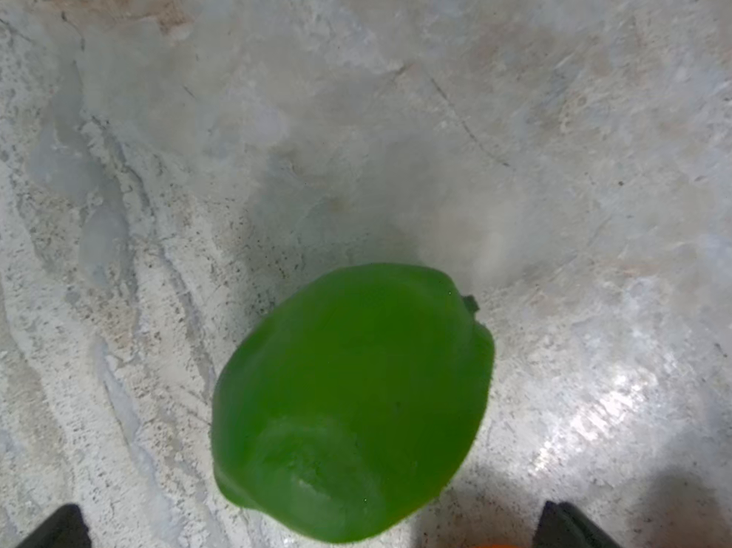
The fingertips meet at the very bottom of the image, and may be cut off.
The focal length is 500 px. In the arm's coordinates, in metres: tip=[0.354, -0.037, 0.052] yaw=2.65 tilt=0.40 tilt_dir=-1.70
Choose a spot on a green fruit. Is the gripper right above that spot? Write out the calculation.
Green fruit: pixel (353, 402)
Where the gripper would land: (307, 523)
Offset right in the picture ≈ 0.009 m
Offset up in the picture ≈ 0.024 m
Picture right, in the arm's axes = (cos(yaw), sin(yaw)) = (cos(2.65), sin(2.65)) = (-0.882, 0.472)
Picture up, in the arm's axes = (-sin(yaw), cos(yaw)) = (-0.472, -0.882)
Move = offset right × picture right + offset up × picture up = 0.009 × (-0.882, 0.472) + 0.024 × (-0.472, -0.882) = (-0.019, -0.017) m
Goal = tip + move = (0.354, -0.037) + (-0.019, -0.017) = (0.335, -0.054) m
Length of the move = √((-0.019)² + (-0.017)²) = 0.025 m
Lined up (within 0.02 m)? 0.025 ≥ 0.02, so no
